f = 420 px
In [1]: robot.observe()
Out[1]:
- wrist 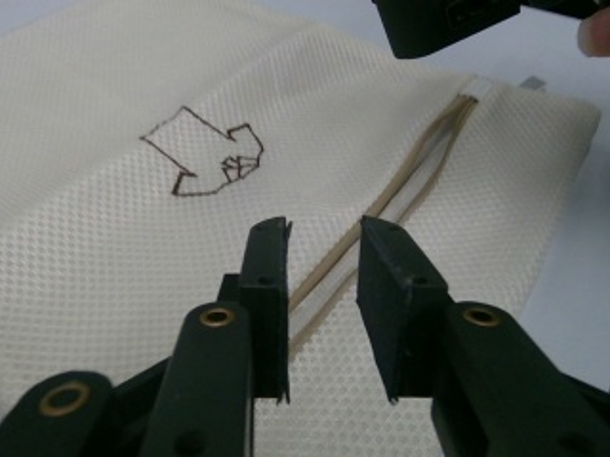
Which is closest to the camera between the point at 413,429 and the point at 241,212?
The point at 413,429

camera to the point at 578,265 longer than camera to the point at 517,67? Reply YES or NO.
NO

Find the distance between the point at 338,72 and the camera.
10.7 inches

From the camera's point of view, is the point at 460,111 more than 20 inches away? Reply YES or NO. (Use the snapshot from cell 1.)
NO

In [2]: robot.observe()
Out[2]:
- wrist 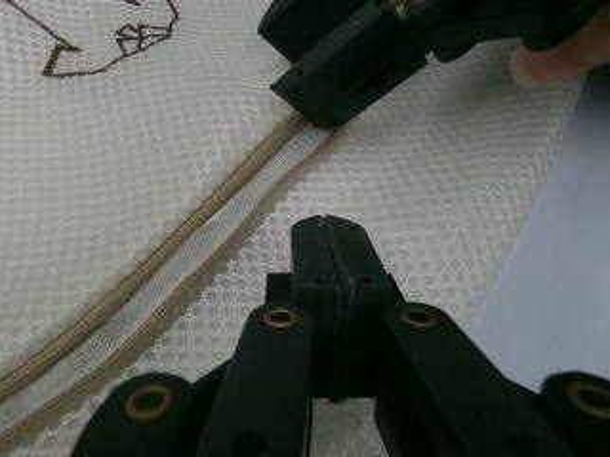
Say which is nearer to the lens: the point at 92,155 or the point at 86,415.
The point at 86,415

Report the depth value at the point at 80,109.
5.3 inches

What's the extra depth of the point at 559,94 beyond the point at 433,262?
1.3 inches

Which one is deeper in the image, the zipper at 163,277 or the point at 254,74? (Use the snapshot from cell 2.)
The point at 254,74

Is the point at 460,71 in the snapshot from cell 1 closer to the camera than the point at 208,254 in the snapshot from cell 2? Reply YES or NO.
NO

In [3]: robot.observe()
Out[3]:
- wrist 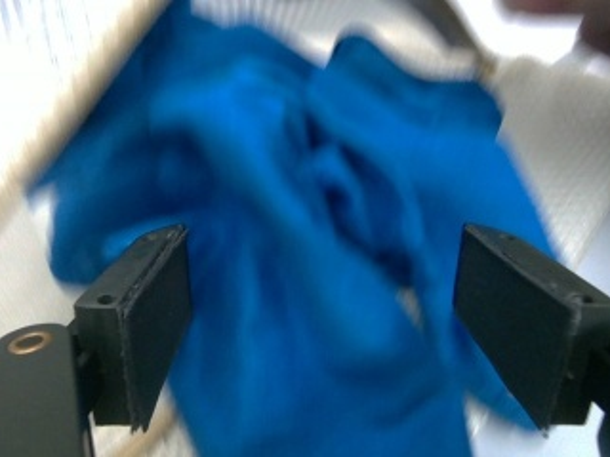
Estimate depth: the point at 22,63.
8.1 inches

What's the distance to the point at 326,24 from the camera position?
9.3 inches

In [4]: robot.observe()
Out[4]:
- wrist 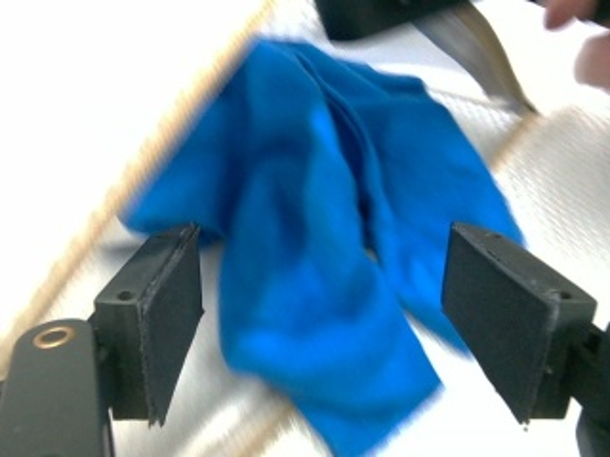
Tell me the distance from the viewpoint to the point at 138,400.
2.6 inches

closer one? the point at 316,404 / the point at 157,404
The point at 157,404

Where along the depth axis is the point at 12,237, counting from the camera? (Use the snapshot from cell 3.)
5.6 inches

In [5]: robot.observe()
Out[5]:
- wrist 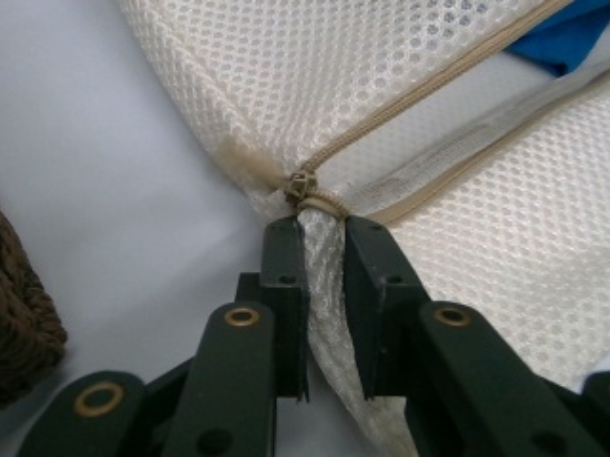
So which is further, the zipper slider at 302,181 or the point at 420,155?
The point at 420,155

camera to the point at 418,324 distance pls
2.8 inches

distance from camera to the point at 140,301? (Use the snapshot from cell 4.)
2.5 inches

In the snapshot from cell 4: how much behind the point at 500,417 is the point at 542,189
2.0 inches

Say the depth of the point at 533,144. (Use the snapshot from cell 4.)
7.6 inches

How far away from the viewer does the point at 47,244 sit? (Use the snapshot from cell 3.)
5.6 inches

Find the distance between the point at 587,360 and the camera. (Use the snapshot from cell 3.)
2.7 inches

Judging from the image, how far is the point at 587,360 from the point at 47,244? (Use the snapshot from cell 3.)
6.2 inches

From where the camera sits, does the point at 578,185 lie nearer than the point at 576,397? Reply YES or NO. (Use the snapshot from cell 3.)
NO

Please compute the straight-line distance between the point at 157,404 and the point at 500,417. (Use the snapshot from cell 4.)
4.1 inches

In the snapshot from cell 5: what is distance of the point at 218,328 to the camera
2.6 inches

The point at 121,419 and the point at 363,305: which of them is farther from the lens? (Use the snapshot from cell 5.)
The point at 363,305

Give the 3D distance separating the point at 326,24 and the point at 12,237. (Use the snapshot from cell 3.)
7.5 inches

